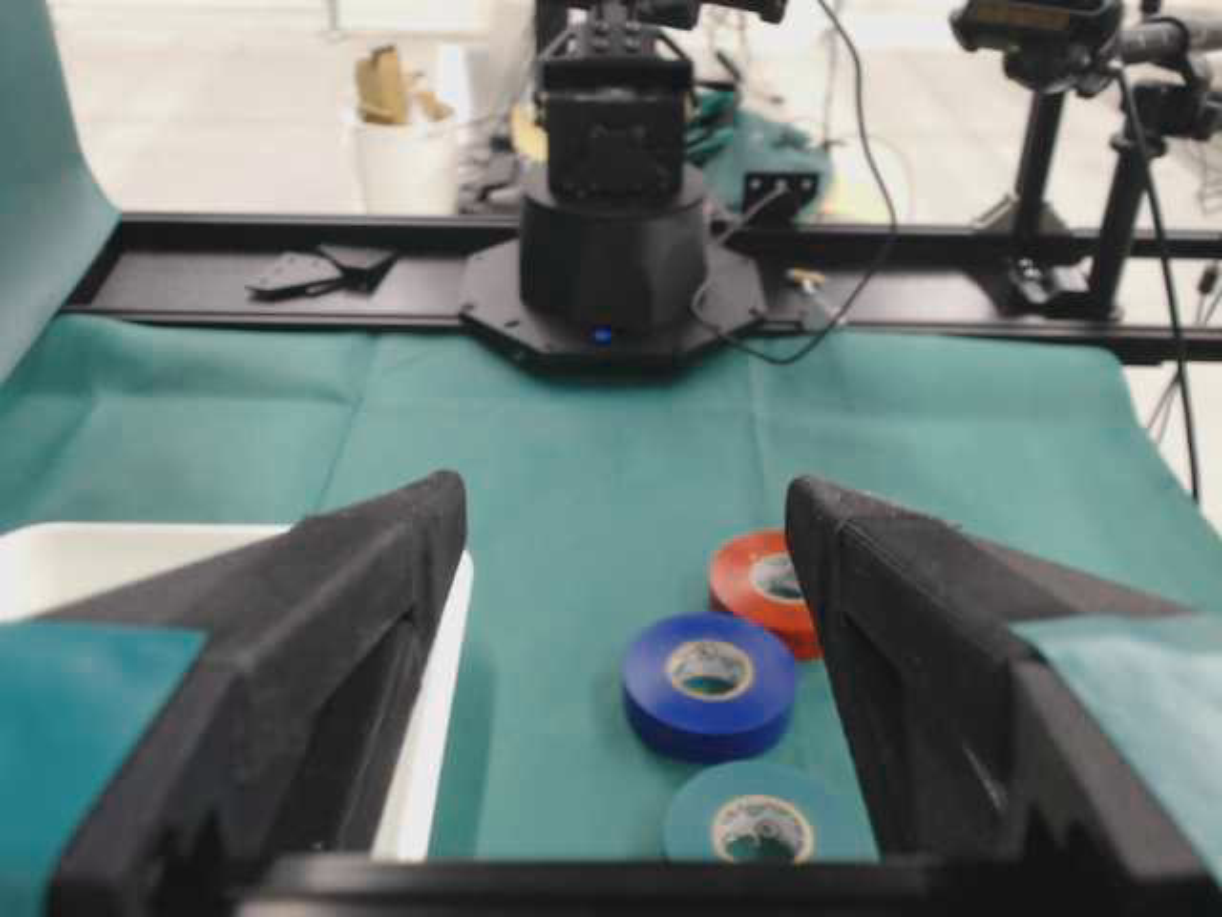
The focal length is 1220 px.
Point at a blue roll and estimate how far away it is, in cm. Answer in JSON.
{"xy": [711, 679], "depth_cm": 53.3}
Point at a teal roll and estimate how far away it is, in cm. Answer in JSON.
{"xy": [745, 810], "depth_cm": 46.2}
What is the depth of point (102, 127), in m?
2.81
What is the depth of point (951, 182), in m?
2.48
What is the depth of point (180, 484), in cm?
66.2
